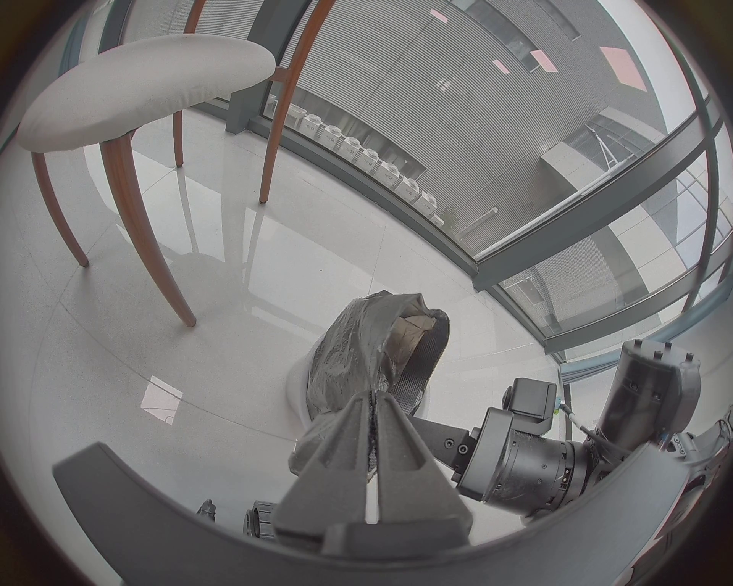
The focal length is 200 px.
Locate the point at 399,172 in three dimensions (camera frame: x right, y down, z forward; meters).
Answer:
(0.148, -0.535, 0.783)

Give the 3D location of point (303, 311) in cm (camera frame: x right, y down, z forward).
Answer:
(-15.8, 4.6, 48.6)

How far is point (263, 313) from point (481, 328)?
3.261ft

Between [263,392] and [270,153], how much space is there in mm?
545

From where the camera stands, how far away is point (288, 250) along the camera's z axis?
1.738ft

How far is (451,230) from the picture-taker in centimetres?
95.9

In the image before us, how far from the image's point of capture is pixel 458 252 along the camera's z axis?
3.259 ft

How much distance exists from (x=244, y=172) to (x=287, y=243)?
1.066 feet

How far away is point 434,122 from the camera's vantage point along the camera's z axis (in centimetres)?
58.1

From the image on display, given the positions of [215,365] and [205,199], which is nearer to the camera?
[215,365]

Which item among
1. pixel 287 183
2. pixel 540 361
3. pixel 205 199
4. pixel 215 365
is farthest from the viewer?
pixel 540 361

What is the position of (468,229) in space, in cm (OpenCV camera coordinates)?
(52.9, -33.0, 93.0)

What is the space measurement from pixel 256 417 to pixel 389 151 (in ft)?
3.243

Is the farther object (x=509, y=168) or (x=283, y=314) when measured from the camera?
(x=509, y=168)

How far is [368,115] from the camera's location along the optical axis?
0.611m

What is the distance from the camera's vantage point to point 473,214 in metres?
0.858

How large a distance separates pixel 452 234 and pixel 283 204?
82.3 centimetres

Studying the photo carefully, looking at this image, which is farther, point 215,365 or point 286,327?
point 286,327

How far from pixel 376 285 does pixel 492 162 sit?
2.319 feet

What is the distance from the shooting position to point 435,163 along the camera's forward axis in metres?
0.717

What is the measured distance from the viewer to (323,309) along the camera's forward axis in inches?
20.48

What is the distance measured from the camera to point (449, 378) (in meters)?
0.674

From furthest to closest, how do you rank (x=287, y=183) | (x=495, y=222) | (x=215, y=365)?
(x=495, y=222)
(x=287, y=183)
(x=215, y=365)
